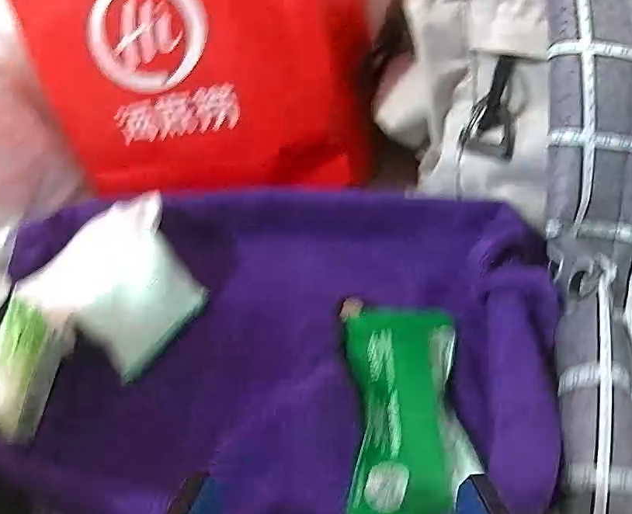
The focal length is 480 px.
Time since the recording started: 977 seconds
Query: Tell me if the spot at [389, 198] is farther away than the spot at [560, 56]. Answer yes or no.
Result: yes
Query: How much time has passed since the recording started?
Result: 977 seconds have passed since the recording started.
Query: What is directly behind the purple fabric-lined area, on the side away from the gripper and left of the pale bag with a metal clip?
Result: A red bag with white markings
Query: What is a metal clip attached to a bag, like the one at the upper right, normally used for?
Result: It is used for fastening or hanging things.
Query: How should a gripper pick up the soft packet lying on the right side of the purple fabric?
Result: Grip it gently across its narrow middle so the wrapper and contents aren't crushed.
